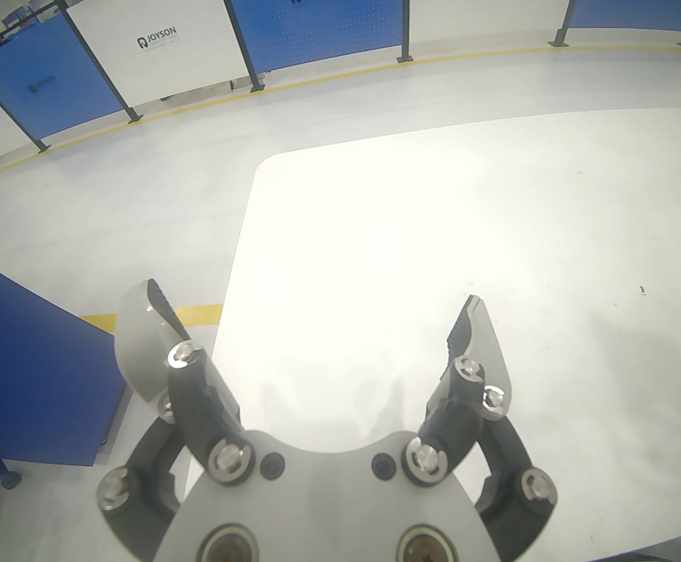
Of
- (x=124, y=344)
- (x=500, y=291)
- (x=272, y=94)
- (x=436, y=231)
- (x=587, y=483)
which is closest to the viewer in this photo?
(x=124, y=344)

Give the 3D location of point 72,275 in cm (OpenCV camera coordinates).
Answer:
(-161.6, -3.4, 145.2)

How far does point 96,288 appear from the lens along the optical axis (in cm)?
135.9

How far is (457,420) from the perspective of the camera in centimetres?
6.8

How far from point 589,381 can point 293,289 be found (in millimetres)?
311

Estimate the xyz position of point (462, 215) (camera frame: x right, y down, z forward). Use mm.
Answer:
(169, -91, 365)

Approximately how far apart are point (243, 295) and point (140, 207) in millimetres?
1966

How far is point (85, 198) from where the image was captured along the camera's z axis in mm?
1975

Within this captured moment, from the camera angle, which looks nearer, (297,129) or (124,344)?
(124,344)

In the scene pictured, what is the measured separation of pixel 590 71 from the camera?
6.356ft

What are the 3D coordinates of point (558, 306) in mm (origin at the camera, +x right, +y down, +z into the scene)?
(227, 26, 271)

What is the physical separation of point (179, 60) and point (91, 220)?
1.930m

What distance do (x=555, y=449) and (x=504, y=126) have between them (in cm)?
51.2

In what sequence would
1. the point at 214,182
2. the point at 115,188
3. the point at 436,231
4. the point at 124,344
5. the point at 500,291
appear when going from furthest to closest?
the point at 115,188
the point at 214,182
the point at 436,231
the point at 500,291
the point at 124,344

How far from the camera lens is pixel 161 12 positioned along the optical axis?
2.093 m

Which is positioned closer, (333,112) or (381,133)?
(381,133)

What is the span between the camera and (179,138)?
2.315m

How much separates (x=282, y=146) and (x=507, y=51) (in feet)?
7.539

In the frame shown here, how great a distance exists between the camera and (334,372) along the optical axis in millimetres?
261

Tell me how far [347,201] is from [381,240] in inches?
3.97

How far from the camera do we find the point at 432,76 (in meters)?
2.209

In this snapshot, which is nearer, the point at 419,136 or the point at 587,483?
the point at 587,483

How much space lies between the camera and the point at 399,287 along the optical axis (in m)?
0.311
